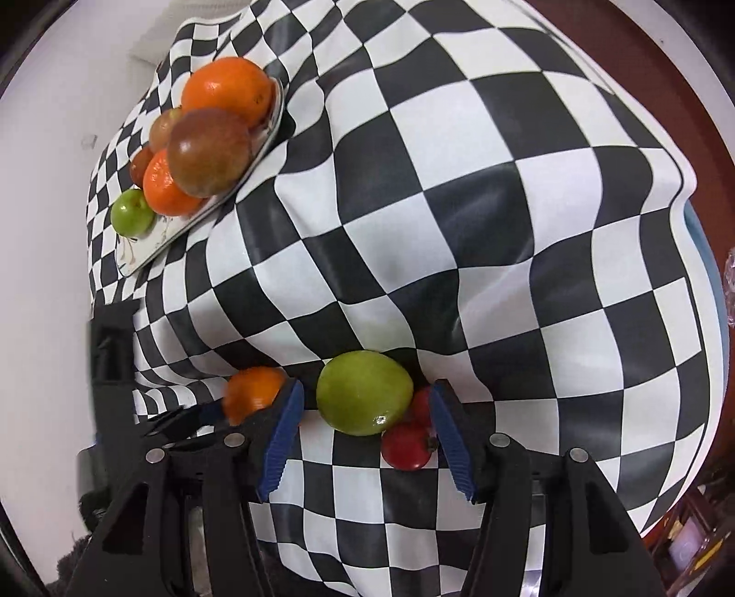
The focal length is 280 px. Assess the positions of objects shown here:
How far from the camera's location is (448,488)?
0.143 m

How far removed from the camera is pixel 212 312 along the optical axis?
0.582 feet

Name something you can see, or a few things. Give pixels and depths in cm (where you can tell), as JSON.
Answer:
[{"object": "black-and-white checkered tablecloth", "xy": [460, 193], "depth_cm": 9.3}, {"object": "pale wall", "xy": [60, 115]}]

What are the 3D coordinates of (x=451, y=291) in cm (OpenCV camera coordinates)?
(3.9, -0.9, 12.5)

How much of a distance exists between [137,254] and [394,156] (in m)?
0.306

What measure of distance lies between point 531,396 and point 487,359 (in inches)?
1.35

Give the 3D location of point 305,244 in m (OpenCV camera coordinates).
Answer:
(-0.031, -0.034, 0.141)

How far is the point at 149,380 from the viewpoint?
25.7 cm

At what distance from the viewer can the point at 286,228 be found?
0.141m

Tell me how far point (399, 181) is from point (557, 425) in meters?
0.147

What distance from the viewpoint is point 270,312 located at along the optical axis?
167 mm

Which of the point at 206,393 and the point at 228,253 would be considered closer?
the point at 228,253

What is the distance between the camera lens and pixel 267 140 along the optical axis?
0.520ft

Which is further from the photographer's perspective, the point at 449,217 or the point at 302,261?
the point at 302,261

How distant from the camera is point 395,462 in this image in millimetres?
156

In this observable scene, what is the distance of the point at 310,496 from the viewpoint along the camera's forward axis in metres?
0.181

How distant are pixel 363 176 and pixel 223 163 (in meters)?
0.097

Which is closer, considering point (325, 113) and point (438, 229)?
point (438, 229)
